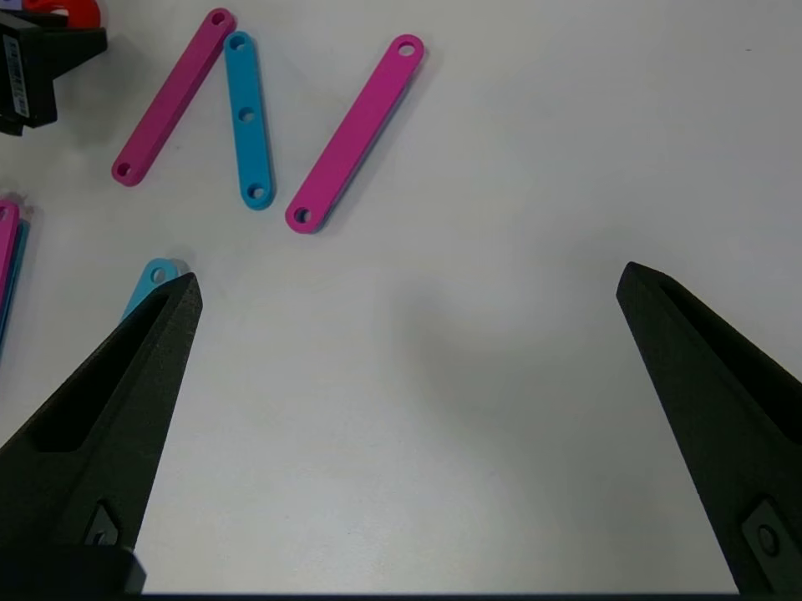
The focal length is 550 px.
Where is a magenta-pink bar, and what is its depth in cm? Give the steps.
Location: (332, 172)
Endpoints: (295, 230), (417, 37)
Span in pixels = sqrt((417 - 295)^2 + (230 - 37)^2) = 228 px
True span: about 13.0 cm
Distance from the camera = focal length * true span / span in pixels = 550 * 13.0 / 228 = 31.4 cm
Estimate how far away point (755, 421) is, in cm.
7.9
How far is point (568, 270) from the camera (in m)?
0.28
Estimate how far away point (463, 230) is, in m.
0.29
